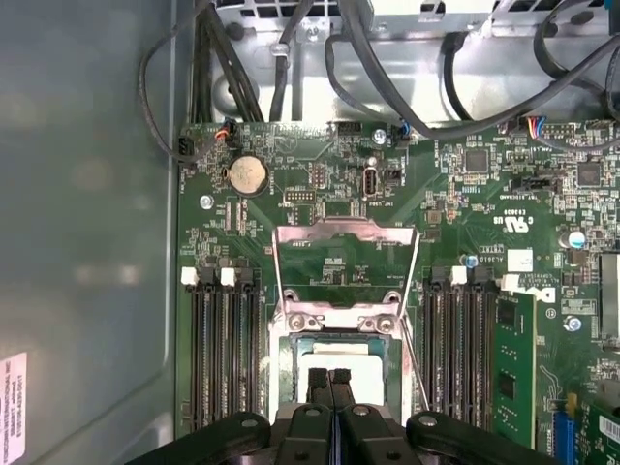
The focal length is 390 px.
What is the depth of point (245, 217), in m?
0.21
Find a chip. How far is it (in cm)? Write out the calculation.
Pixel: (588, 171)
Edge pixels: (589, 162), (589, 186)
Span in pixels = 186 − 162 = 24 px
Real span ≈ 1.3 cm
Depth = focal length × real span / span in pixels = 390 × 1.3 / 24 = 21.1 cm
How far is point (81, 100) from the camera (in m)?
0.14
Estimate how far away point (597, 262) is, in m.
0.20
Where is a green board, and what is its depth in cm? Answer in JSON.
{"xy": [491, 196], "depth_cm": 20.3}
